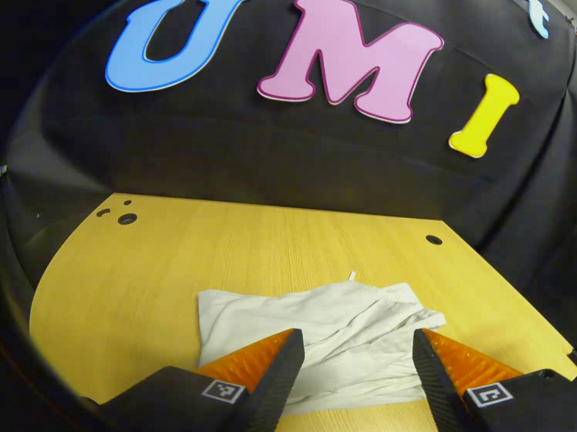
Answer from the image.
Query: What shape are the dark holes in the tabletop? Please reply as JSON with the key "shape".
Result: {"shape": "round"}
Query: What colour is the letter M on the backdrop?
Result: Pink
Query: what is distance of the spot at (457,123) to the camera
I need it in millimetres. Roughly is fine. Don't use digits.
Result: Five hundred seven millimetres
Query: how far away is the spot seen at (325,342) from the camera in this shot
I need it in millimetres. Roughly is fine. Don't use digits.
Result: Two hundred ninety millimetres
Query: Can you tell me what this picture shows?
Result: A gripper with two fingers reaches toward a rumpled piece of fabric on a wooden table, with colourful cut-out letters on a black backdrop behind it.
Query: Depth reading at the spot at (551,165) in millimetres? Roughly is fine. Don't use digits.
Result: Five hundred twelve millimetres
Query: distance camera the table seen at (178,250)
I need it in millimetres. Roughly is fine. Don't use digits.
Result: Four hundred eighty-seven millimetres
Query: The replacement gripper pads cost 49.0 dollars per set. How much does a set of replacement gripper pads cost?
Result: 49.0 dollars
